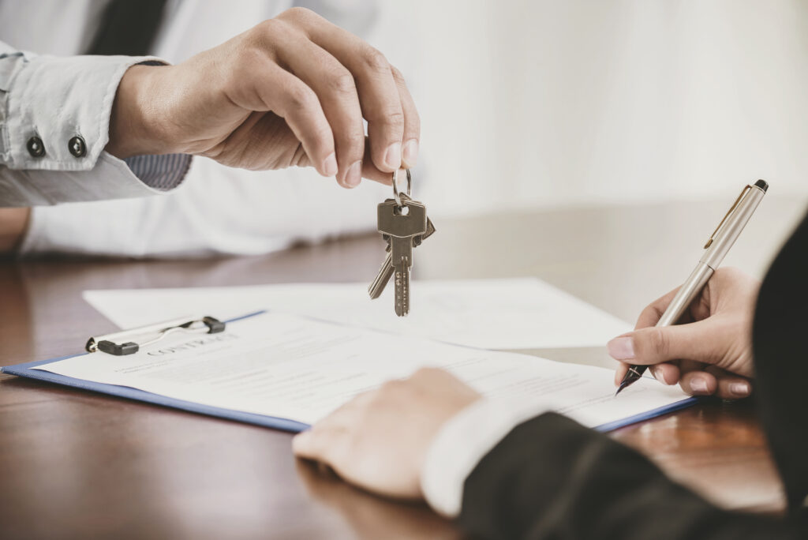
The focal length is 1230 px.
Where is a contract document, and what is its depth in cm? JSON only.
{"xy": [338, 375], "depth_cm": 65.5}
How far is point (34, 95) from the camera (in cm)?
89.0
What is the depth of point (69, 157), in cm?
88.4
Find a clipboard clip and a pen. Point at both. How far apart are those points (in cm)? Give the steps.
Clipboard clip: pixel (152, 330), depth ≈ 72.8 cm
Pen: pixel (707, 263), depth ≈ 66.7 cm
Difference in the image plane ≈ 31.6 cm
Depth difference = 72.8 - 66.7 = 6.1 cm
Distance = sqrt(difference in the image plane^2 + depth difference^2) = sqrt(31.6^2 + 6.1^2) = 32.2 cm
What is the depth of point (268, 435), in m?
0.576
